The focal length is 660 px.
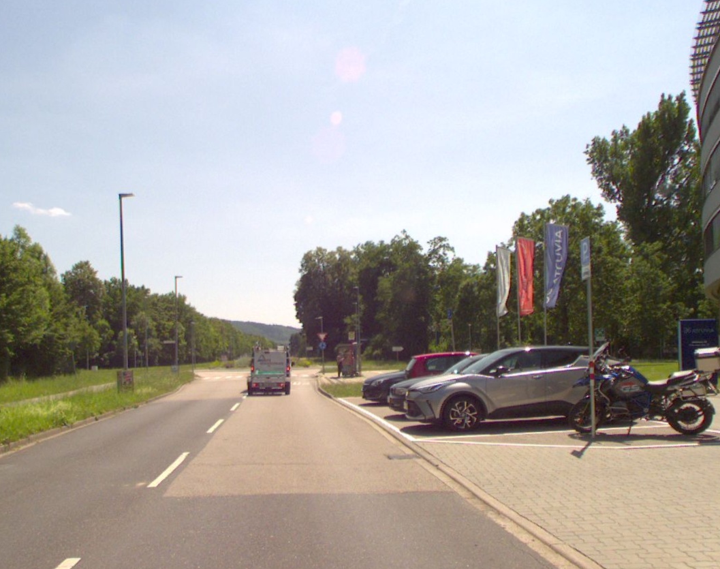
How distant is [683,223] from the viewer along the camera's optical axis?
87.4 meters

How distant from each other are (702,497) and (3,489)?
798 centimetres

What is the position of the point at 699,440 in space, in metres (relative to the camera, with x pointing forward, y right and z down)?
(10.50, 4.97, 2.35)

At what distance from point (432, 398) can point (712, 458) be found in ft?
16.1

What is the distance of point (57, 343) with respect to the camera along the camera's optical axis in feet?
150

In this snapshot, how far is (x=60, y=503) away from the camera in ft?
22.2

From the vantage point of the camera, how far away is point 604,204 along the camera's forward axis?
1793 inches

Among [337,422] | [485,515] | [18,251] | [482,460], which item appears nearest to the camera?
[485,515]

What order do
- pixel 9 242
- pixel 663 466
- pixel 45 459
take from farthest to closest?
1. pixel 9 242
2. pixel 45 459
3. pixel 663 466

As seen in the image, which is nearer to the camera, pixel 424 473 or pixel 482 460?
pixel 424 473

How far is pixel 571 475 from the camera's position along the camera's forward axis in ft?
26.7

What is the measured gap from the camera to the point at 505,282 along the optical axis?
39.8 meters

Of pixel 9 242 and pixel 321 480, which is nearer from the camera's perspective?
pixel 321 480

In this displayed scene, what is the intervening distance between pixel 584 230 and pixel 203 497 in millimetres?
44703

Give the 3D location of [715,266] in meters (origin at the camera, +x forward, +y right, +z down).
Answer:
(38.57, 18.50, -0.68)

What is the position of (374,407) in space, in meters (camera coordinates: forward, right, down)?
(19.21, 0.32, 3.58)

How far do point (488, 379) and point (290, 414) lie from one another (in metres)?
7.00

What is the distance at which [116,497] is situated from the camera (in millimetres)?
6985

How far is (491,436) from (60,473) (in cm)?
726

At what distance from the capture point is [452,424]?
41.2 ft

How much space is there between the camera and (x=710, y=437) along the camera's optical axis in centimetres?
1071

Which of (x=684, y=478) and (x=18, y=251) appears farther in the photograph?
(x=18, y=251)

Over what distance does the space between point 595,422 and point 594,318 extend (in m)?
44.3
